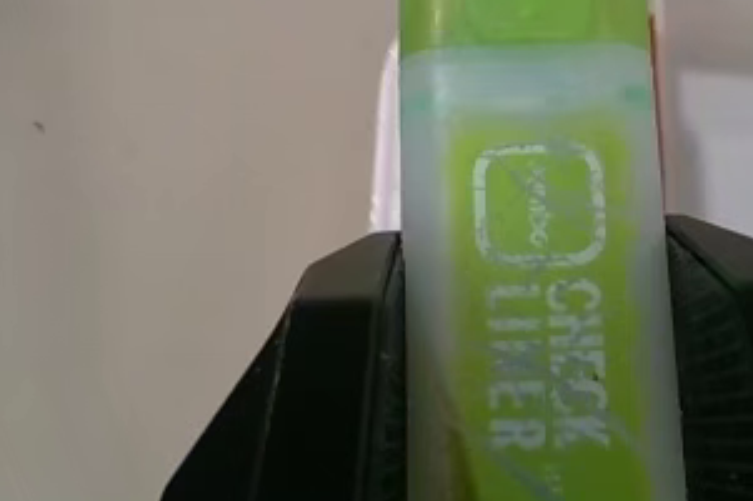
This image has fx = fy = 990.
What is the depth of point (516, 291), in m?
0.09
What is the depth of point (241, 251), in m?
0.15
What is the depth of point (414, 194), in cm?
9.2
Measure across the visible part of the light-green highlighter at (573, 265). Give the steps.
Physical size ≈ 2.3 cm
Opposite edges: (407, 267), (665, 264)
Size in the image = √((665 − 407)² + (267 − 264)²) = 258 px
